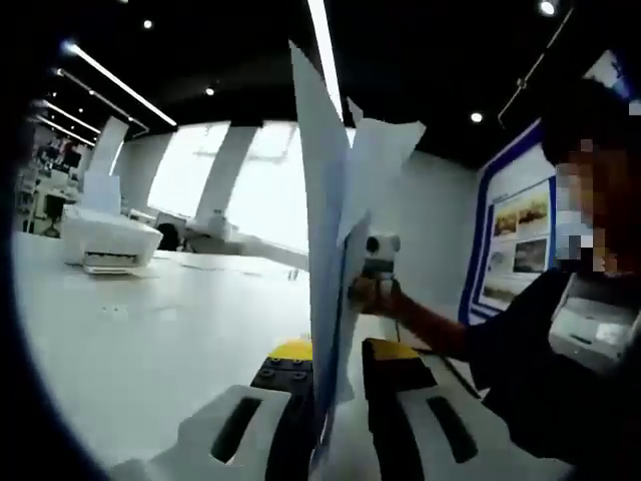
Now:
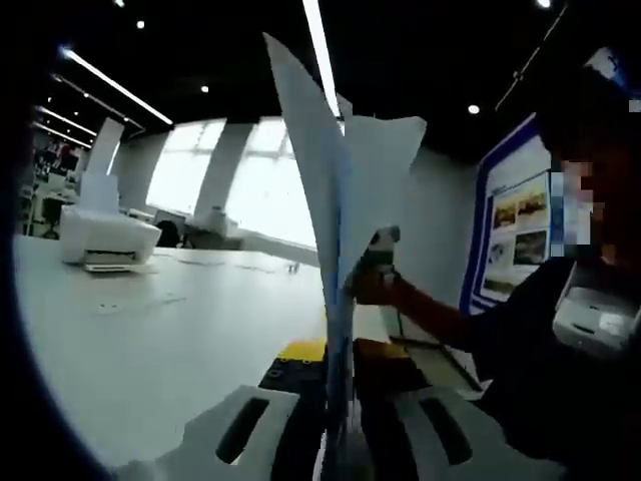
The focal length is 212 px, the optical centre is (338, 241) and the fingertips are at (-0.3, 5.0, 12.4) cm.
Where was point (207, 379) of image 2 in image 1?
[205, 383]
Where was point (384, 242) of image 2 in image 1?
[384, 250]
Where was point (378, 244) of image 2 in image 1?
[378, 252]
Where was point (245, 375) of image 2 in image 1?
[243, 379]
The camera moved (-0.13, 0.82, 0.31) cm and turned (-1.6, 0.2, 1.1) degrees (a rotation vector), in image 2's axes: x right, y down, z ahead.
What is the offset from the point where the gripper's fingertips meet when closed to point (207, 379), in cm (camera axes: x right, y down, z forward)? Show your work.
In image 1: (205, 383)
Lens distortion: too large to triangulate
Depth by eye: about 21.8 cm
Right of the camera: about -19.4 cm
Down from the camera: about 20.5 cm
Offset = (right, down, depth) - fingertips = (-19.4, 20.5, 21.8) - (-0.3, 5.0, 12.4) = (-19.1, 15.5, 9.4) cm
Would the fingertips close on that exact spot? no
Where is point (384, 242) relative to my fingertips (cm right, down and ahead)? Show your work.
In image 1: (384, 250)
Lens distortion: small
With the camera's turn undone = (384, 250) rotated by (1.6, -0.2, -1.1) degrees = (383, 243)
Parallax in x = 383 - 384 = -1 px, too small to triangulate
Depth by eye: about 34.2 cm
Right of the camera = (x - centre x) * depth / focal length = (384 - 338) * 34.2 / 212 = 7.4 cm
Down from the camera = (y - centre y) * depth / focal length = (242 - 241) * 34.2 / 212 = 0.2 cm
Offset = (right, down, depth) - fingertips = (7.4, 0.2, 34.2) - (-0.3, 5.0, 12.4) = (7.7, -4.8, 21.8) cm
Would the fingertips close on that exact spot? no
